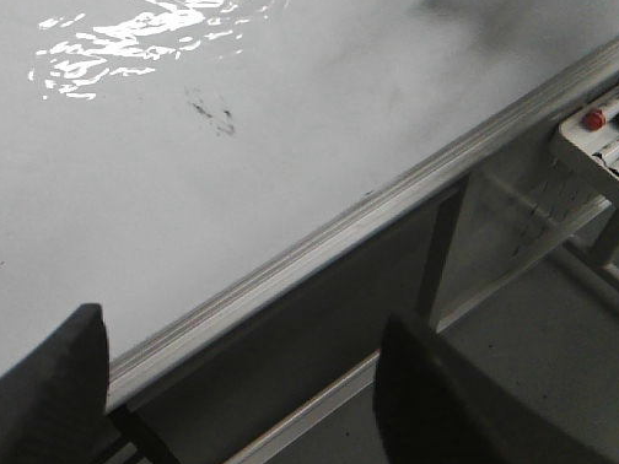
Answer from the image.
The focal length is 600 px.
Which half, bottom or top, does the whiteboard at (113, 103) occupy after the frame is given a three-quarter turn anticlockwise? Top
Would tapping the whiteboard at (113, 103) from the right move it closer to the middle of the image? No
